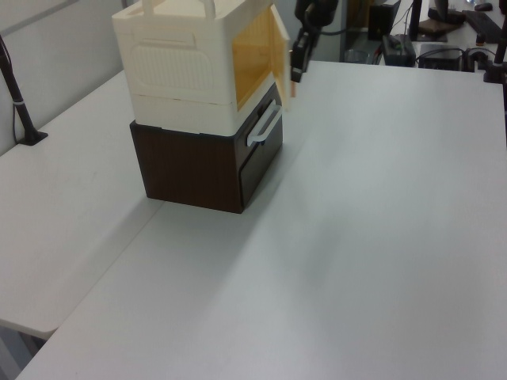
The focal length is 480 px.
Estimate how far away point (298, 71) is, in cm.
96.0
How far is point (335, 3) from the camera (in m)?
0.866
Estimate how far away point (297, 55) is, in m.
0.908
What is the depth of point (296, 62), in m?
0.931
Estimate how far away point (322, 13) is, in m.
0.868
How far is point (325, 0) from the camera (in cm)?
85.7
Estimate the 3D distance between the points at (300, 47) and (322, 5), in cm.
8.2
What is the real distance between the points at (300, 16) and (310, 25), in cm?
2.6
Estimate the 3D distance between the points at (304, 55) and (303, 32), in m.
0.043
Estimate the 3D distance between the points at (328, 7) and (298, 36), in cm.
8.5
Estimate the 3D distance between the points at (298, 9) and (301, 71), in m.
0.124
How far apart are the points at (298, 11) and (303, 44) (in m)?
0.061
